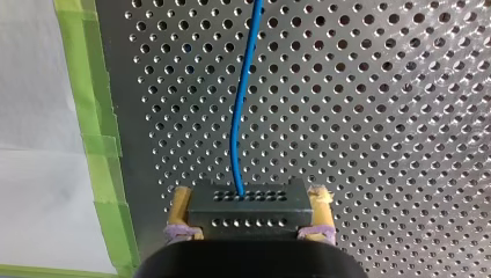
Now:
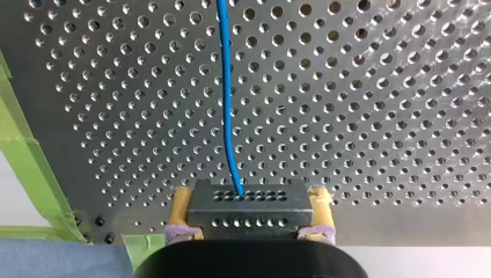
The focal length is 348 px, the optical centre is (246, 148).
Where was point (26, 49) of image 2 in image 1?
[140, 139]
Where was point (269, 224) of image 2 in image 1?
moved
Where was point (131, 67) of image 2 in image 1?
[218, 157]
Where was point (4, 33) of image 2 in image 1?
[126, 126]
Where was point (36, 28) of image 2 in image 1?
[152, 125]
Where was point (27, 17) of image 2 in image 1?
[147, 118]
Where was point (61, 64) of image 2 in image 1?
[165, 151]
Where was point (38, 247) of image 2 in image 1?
out of view
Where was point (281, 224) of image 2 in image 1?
moved
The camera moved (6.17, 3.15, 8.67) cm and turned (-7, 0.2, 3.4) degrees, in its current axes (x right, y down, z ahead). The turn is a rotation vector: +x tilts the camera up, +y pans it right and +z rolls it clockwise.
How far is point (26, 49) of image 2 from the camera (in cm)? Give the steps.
Same point in image 1: (140, 139)
Lens distortion: small
With the camera's turn undone = (140, 139) rotated by (7, -0.2, -3.4) degrees = (136, 103)
Disparity in x = 136 - 26 = 110 px
Pixels from centre = 136 - 246 = -110 px
Depth = (focal length * move right - pixels from centre * move ahead) / disparity = (348 * 6.17 - (-110) * 8.67) / 110 = (2147.16 - (-953.7)) / 110 = 3100.86 / 110 = 28.2 cm
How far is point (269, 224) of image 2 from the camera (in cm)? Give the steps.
Same point in image 1: it moved, so can't triangulate
Estimated depth ≈ 11.2 cm
